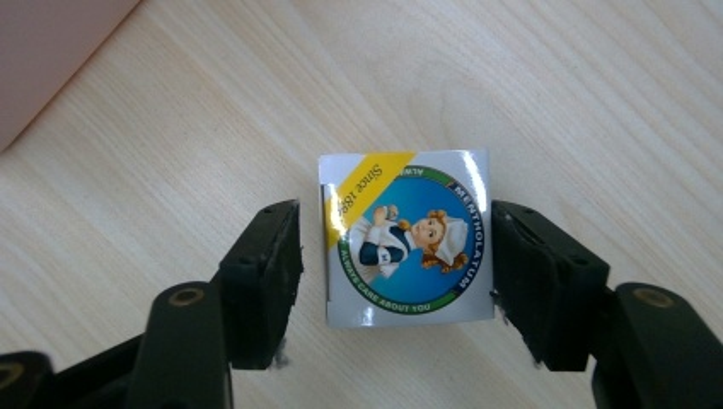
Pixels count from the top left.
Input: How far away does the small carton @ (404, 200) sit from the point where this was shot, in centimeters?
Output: 9.2
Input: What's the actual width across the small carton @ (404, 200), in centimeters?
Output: 4.2
